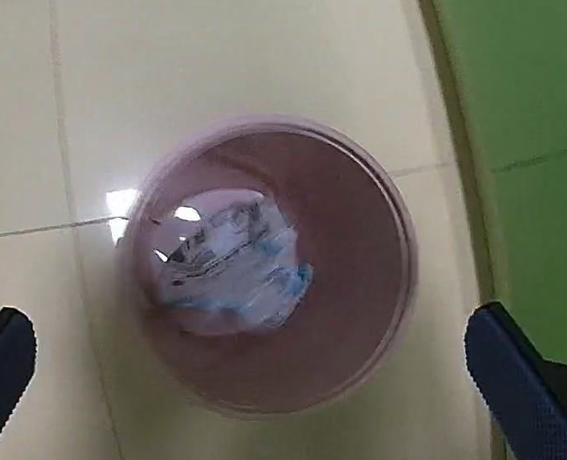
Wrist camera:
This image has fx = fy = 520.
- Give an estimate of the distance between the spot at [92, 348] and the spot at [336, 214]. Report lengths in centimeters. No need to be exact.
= 29
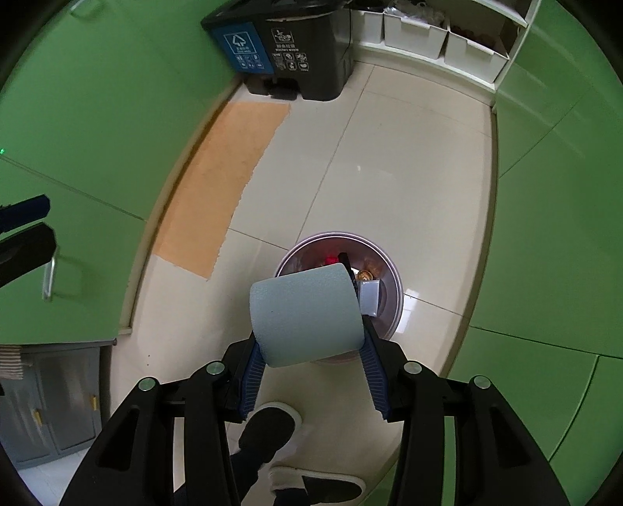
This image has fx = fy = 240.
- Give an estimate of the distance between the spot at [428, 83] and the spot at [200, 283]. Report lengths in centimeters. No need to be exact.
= 102
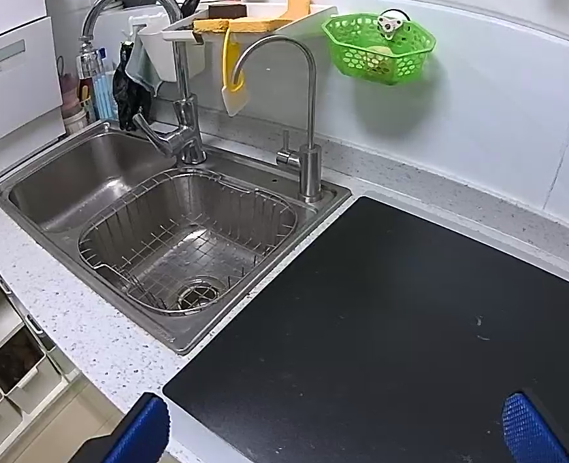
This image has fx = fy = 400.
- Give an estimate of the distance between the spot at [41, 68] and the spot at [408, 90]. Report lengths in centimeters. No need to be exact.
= 83
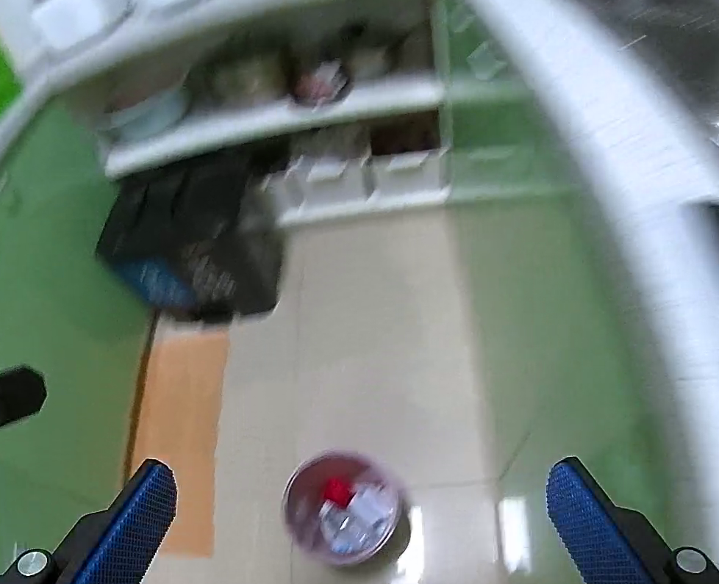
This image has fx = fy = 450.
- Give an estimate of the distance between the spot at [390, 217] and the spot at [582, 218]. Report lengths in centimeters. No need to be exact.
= 110
